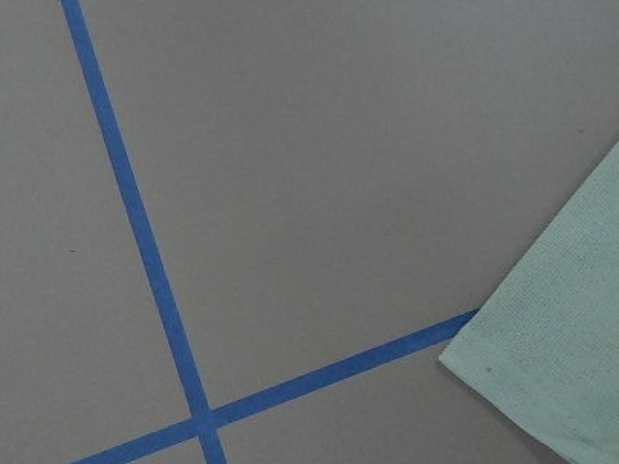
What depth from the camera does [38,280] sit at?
0.397 metres

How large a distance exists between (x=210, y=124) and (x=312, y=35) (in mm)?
81

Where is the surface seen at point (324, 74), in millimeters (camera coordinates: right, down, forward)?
(9, -93, 416)

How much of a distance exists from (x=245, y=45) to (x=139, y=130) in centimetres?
8.0

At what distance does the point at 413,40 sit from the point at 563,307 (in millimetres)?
177

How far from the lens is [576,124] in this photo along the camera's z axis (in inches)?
16.02

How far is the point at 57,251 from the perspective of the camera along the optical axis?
1.310ft

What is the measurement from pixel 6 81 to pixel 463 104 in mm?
266

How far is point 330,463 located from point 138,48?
0.259 metres

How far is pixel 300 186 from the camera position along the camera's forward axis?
1.324 feet

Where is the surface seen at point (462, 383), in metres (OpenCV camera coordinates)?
(0.082, 0.082, 0.381)

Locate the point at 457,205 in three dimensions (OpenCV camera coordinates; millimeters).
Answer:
(84, -15, 400)

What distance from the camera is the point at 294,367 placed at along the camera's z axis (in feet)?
1.263

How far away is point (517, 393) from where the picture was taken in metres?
0.376

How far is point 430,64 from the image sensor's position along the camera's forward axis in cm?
41.6

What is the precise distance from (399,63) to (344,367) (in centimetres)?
17.9

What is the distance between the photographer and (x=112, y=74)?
418 mm

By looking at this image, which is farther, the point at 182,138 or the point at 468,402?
the point at 182,138

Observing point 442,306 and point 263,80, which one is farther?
point 263,80

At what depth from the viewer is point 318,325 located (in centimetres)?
38.9

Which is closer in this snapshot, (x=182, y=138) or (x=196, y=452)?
(x=196, y=452)
